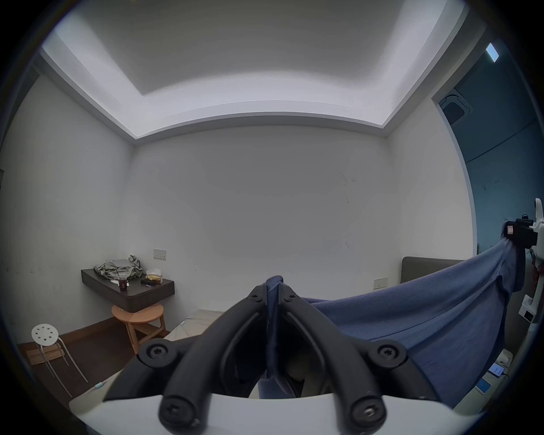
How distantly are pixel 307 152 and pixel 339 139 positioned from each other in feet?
1.346

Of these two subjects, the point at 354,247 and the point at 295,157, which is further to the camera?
the point at 295,157

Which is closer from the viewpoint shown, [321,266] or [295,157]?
[321,266]

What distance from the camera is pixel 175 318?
127.9cm

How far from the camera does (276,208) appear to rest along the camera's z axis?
4.616 feet

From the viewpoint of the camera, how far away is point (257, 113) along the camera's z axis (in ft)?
4.578

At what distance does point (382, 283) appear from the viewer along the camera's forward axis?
4.181 feet

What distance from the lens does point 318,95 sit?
4.562 feet

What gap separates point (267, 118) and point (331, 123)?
677mm

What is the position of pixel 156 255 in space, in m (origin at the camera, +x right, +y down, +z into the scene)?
(-1.207, 0.392, 1.373)

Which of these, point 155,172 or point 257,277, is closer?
point 257,277

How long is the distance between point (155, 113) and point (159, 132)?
0.353 m

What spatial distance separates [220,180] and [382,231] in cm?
165.6

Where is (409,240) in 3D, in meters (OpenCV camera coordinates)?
(1.379, 0.219, 1.234)

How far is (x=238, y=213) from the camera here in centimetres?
141.0

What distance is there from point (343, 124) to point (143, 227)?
2.452 meters

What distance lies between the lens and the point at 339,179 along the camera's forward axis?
56.31 inches

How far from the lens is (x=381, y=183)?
1.416 m

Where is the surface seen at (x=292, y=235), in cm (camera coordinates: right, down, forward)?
(17.2, 15.0, 136.9)

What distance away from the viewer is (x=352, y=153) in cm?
147.0

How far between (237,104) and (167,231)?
156.9 centimetres
